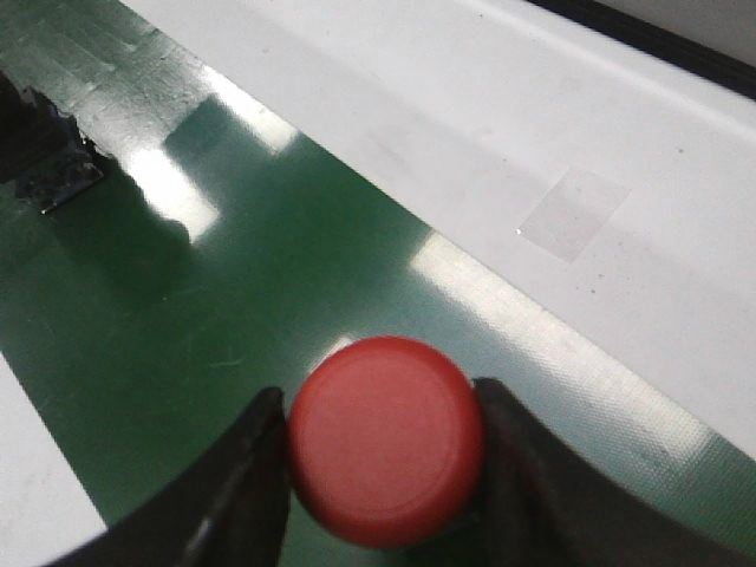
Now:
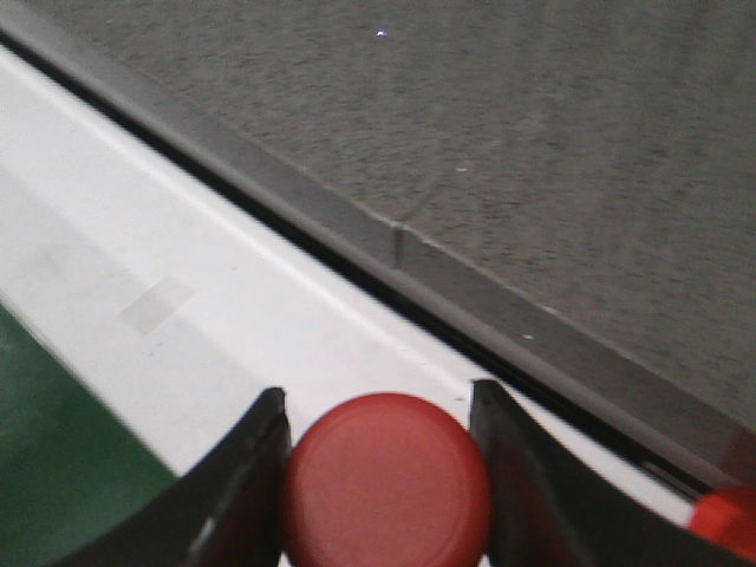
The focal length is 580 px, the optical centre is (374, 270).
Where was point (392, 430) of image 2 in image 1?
moved
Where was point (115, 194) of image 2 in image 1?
[446, 47]
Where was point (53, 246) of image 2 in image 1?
[386, 129]
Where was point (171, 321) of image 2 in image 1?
[607, 240]
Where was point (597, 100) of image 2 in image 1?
out of view
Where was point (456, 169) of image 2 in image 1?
out of view
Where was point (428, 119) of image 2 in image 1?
out of view
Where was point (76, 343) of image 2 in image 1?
[470, 274]
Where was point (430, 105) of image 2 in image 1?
out of view
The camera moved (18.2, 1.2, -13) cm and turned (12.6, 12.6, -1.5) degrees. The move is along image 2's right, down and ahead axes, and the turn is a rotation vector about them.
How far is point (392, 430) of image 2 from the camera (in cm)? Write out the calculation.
In image 1: it moved, so can't triangulate
Estimated depth ≈ 10.4 cm
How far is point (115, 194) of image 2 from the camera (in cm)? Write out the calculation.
In image 1: (446, 47)
Lens distortion: small
Without the rotation = (446, 47) rotated by (-12.6, -12.6, 1.5) degrees = (321, 185)
Disparity in x = 321 − 115 = 206 px
Pixels from centre = 321 − 374 = -53 px
Depth = (focal length × move right − pixels from centre × move ahead) / disparity = (580 × 18.2 − (-53) × (-13)) / 206 = (10556 − 689) / 206 = 9867 / 206 = 47.9 cm
